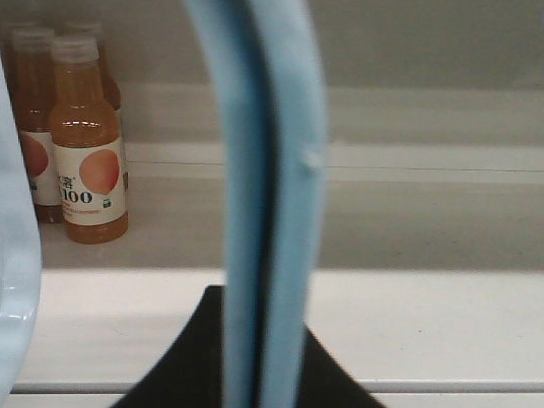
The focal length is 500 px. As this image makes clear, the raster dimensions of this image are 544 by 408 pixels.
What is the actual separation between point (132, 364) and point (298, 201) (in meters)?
0.365

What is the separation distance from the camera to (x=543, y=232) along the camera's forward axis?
60.8 cm

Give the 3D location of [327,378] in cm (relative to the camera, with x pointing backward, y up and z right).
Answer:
(-7.6, -2.6, 0.8)

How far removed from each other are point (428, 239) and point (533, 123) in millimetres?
253

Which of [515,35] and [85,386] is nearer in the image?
[85,386]

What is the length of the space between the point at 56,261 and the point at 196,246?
14.2cm

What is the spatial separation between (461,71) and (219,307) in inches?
24.63

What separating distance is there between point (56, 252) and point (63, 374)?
0.556ft

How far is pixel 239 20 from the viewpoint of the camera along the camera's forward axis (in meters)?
0.061

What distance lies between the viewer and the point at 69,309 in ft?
1.440

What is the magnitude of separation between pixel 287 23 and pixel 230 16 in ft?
0.043

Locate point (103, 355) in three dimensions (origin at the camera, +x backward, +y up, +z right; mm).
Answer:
(-395, -120, -133)

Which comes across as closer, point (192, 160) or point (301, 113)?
point (301, 113)

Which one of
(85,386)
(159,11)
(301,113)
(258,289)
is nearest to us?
(301,113)

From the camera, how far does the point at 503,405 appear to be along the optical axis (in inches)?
15.04

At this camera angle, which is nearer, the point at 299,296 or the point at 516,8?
the point at 299,296

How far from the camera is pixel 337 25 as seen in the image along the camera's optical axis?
1.964ft

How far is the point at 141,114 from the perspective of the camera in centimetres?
63.1

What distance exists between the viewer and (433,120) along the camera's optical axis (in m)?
0.672

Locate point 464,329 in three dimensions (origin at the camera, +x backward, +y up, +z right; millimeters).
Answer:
(-445, -108, 165)

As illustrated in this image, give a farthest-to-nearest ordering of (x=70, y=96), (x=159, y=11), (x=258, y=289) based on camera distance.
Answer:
(x=159, y=11) > (x=70, y=96) > (x=258, y=289)

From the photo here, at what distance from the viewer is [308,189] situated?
65mm

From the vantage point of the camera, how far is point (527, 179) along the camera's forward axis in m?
0.715
